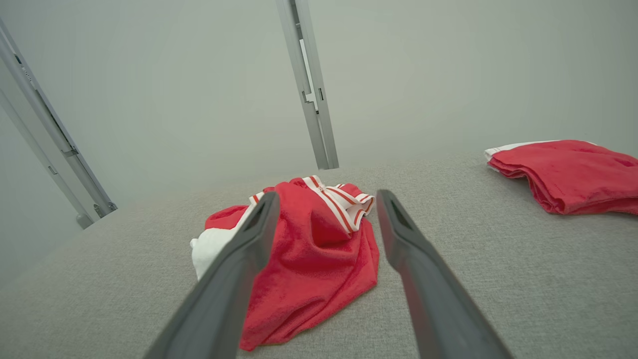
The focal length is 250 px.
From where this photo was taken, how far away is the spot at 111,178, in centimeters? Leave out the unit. 104.6
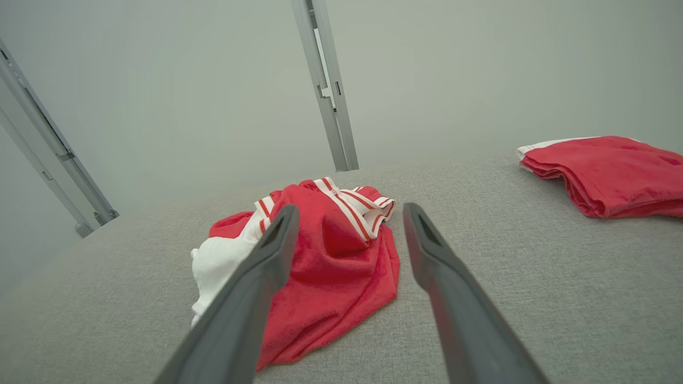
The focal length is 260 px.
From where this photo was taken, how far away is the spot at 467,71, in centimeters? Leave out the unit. 65.1
